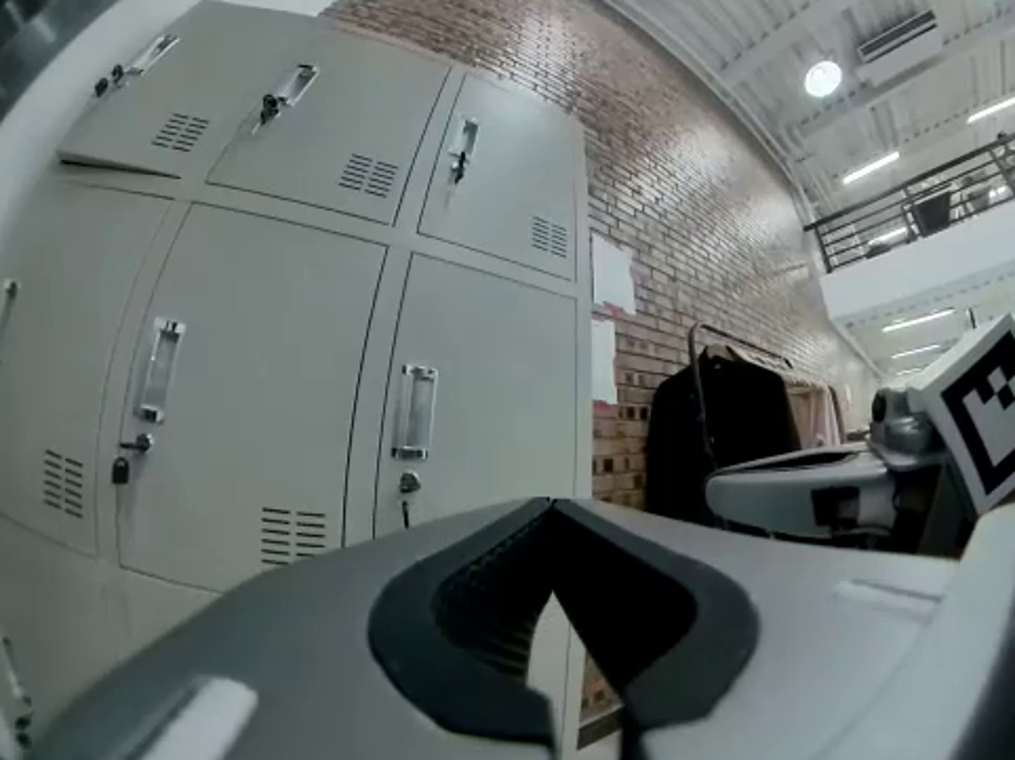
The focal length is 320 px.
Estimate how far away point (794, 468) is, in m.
0.139
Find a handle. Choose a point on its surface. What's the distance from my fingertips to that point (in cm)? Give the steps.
Where the fingertips would meet: pixel (562, 486), depth ≈ 11.0 cm
Handle: pixel (422, 380), depth ≈ 35.6 cm
Forward = object depth − fingertip depth = 35.6 − 11.0 = 24.6 cm
Right of the fingertips ≈ -14.7 cm
Down from the fingertips ≈ -0.7 cm
Straight-line distance = √(forward² + right² + down²) = √(24.6² + (-14.7)² + (-0.7)²) = 28.7 cm
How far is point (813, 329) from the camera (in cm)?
270.3
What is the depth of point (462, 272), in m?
0.419
